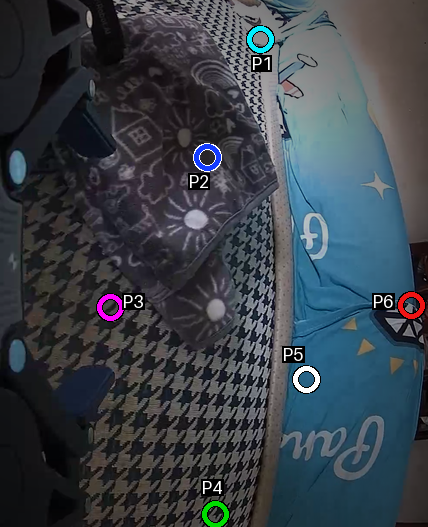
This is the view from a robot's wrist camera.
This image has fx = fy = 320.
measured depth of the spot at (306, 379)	374 mm
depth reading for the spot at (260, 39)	573 mm
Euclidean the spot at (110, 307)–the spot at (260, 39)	649 mm
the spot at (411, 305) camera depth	361 mm
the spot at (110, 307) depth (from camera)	240 mm
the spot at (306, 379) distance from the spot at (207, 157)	287 mm
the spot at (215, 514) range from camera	261 mm
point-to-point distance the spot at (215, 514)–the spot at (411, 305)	341 mm
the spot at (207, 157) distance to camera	264 mm
